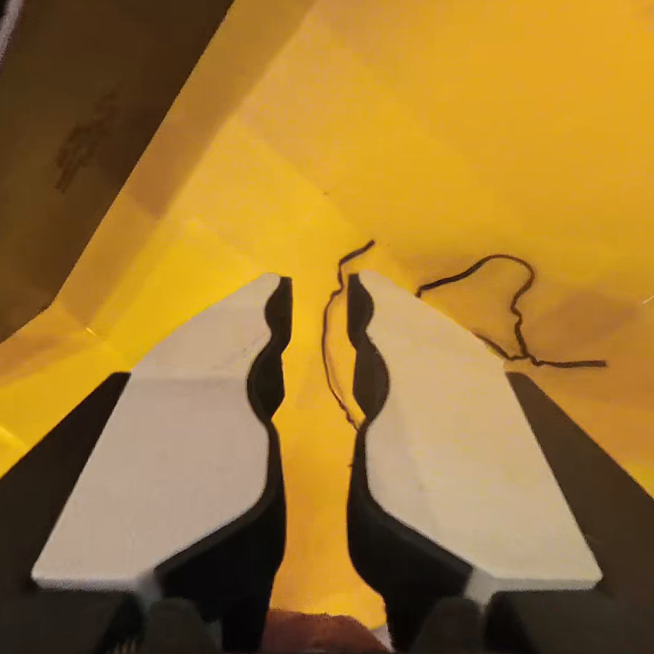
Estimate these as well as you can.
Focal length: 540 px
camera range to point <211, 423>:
0.083 metres
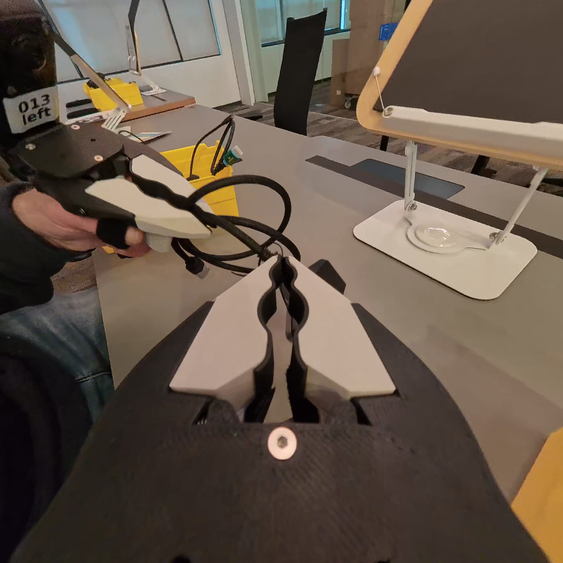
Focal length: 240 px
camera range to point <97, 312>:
0.398 metres
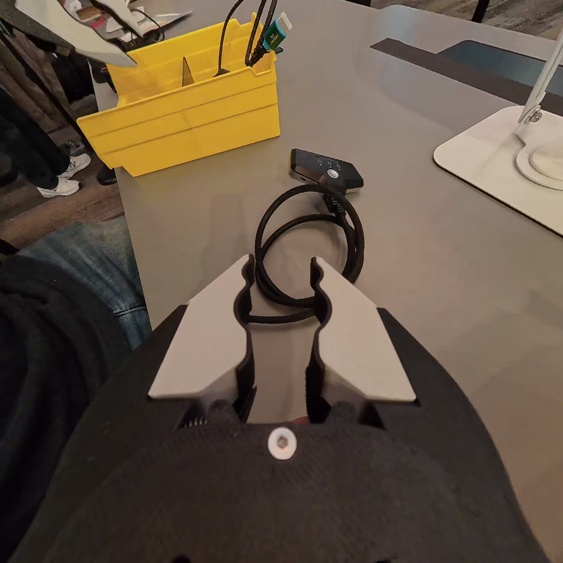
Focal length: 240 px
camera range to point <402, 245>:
0.261 metres
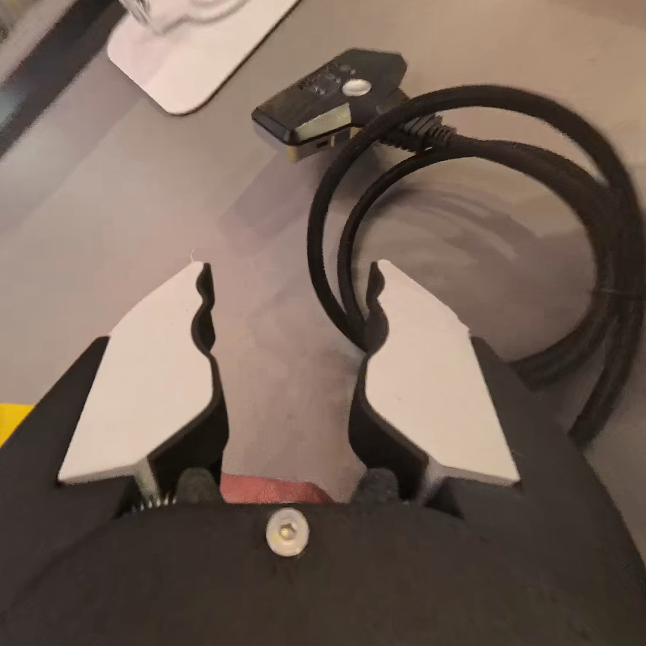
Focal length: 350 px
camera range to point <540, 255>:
0.171 metres
